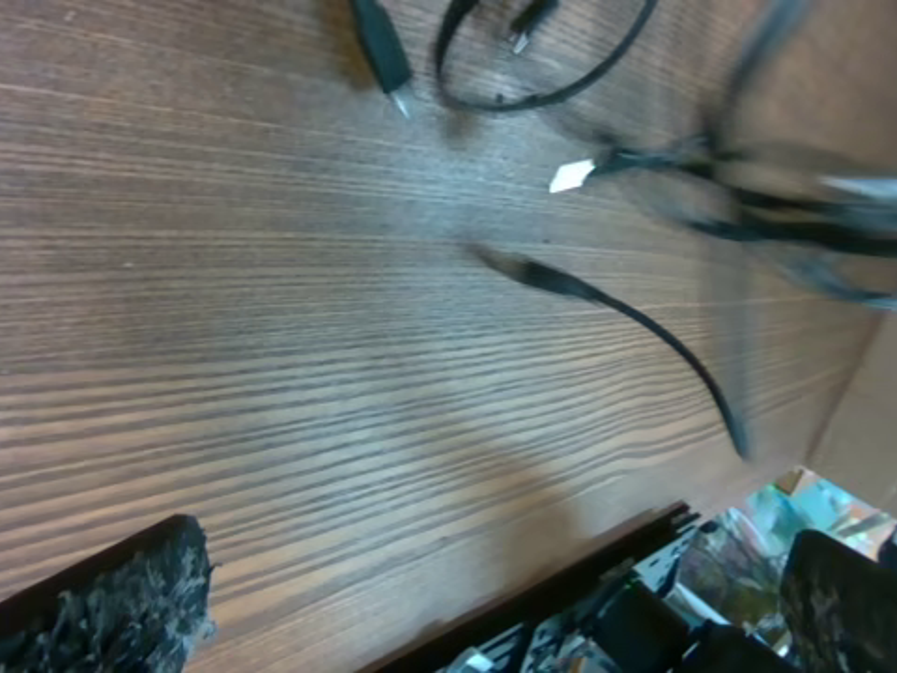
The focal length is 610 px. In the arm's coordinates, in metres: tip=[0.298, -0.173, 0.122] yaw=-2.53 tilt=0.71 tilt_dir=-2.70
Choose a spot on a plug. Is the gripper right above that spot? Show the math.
Plug: pixel (380, 40)
Spot straight below the gripper: (207, 259)
Offset right in the picture ≈ 0.065 m
Offset up in the picture ≈ 0.057 m
Picture right, in the arm's axes = (cos(yaw), sin(yaw)) = (cos(-2.53), sin(-2.53)) = (-0.819, -0.574)
Picture up, in the arm's axes = (-sin(yaw), cos(yaw)) = (0.574, -0.819)
Move = offset right × picture right + offset up × picture up = 0.065 × (-0.819, -0.574) + 0.057 × (0.574, -0.819) = (-0.021, -0.084) m
Goal = tip + move = (0.298, -0.173) + (-0.021, -0.084) = (0.277, -0.257) m
Length of the move = √((-0.021)² + (-0.084)²) = 0.087 m
Lined up (within 0.02 m)? 0.087 ≥ 0.02, so no
